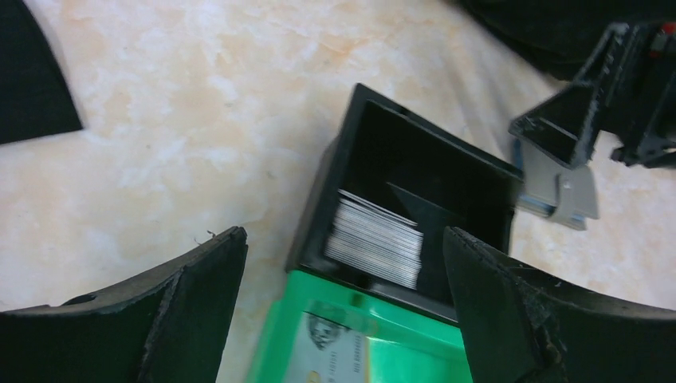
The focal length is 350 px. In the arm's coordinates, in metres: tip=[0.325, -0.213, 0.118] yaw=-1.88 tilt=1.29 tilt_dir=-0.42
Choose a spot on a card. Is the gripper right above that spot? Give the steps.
Card: pixel (331, 347)
Where the gripper would land: (324, 248)
Gap right in the picture ≈ 0.026 m
Gap up in the picture ≈ -0.046 m
Picture right, in the arm's axes = (cos(yaw), sin(yaw)) = (cos(-1.88), sin(-1.88)) = (-0.304, -0.953)
Picture up, in the arm's axes = (-sin(yaw), cos(yaw)) = (0.953, -0.304)
Move = gap right × picture right + gap up × picture up = 0.026 × (-0.304, -0.953) + (-0.046) × (0.953, -0.304) = (-0.052, -0.011) m
New position = tip + move = (0.325, -0.213) + (-0.052, -0.011) = (0.273, -0.224) m
Distance to move = √((-0.052)² + (-0.011)²) = 0.053 m
Lined up (within 0.02 m)? 0.053 ≥ 0.02, so no
